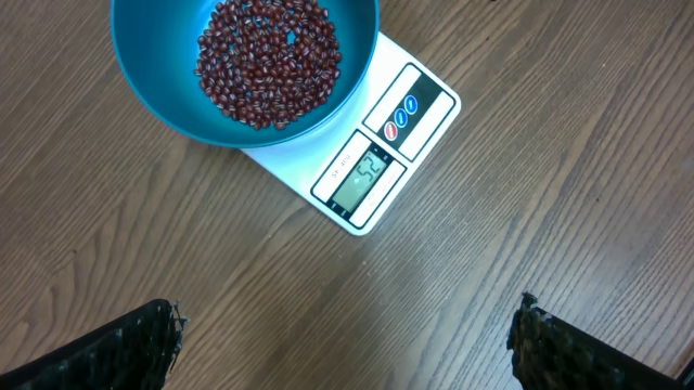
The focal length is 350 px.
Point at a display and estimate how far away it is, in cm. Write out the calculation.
Pixel: (367, 172)
Edges: (340, 206), (378, 158)
Size in the image = sqrt((378 - 340)^2 + (206 - 158)^2) = 61 px
Physical size: about 5.2 cm
Depth = focal length * physical size / size in the image = 350 * 5.2 / 61 = 29.8 cm
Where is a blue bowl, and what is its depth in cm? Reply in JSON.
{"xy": [157, 26], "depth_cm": 25.2}
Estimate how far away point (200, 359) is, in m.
0.310
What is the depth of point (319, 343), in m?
0.312
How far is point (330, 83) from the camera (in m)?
0.276
